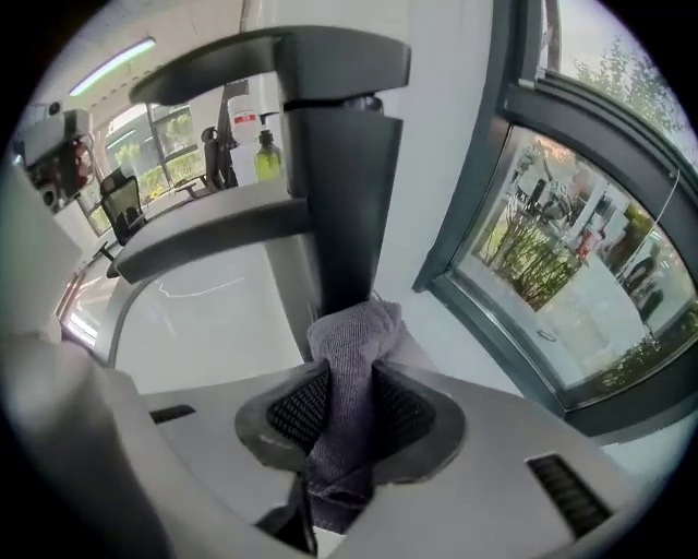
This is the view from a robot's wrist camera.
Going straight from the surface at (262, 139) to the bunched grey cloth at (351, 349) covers 14.3in.
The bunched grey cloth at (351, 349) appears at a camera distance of 3.9in.
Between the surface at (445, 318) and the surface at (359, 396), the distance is 22.1in.
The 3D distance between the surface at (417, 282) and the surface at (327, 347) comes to 21.0in.
